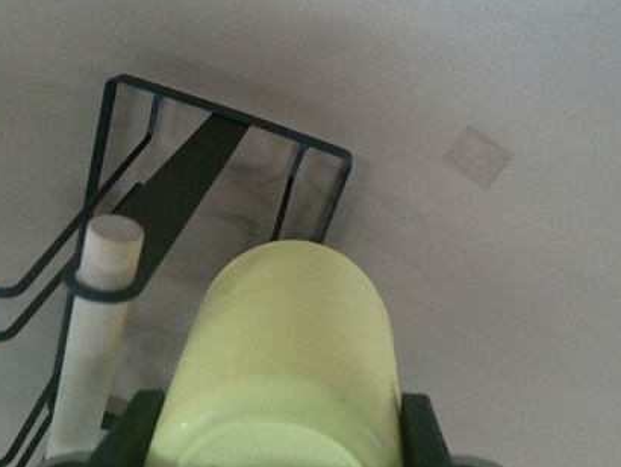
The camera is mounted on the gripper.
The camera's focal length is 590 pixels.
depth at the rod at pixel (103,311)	16cm
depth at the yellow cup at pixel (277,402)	11cm
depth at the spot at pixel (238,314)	15cm
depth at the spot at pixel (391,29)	28cm
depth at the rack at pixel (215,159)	24cm
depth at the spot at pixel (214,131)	28cm
